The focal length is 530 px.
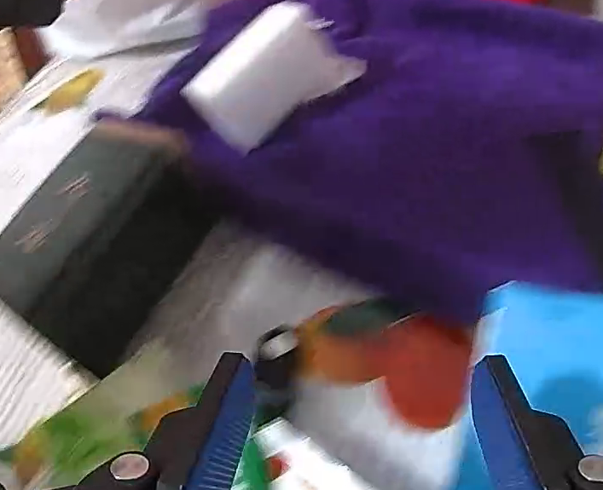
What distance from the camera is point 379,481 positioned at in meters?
0.19

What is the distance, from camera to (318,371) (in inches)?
8.96

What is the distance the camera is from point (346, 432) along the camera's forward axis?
0.21 metres

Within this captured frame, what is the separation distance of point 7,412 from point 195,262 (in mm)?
144

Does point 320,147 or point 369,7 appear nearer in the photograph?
point 320,147

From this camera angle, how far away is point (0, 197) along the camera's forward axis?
1.271 ft

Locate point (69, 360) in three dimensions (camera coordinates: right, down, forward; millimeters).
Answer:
(-110, 54, 226)

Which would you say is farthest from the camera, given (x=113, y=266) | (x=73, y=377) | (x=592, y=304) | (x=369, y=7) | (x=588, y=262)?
(x=369, y=7)

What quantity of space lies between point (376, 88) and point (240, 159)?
0.326 feet

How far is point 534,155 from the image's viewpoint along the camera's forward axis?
26.0 centimetres

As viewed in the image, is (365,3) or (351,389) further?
(365,3)

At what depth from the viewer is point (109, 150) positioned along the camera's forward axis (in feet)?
0.86

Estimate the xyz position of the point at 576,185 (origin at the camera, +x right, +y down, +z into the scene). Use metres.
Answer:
(0.140, -0.030, 0.241)

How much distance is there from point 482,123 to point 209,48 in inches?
7.53

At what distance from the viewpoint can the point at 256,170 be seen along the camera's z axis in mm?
307

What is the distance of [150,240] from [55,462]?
4.59 inches

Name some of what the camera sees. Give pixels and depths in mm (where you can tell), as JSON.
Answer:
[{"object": "purple towel", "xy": [438, 165], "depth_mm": 274}, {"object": "white sponge block", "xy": [259, 76], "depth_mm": 294}, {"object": "blue pack", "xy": [592, 438]}]

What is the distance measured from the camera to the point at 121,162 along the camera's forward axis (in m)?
0.25
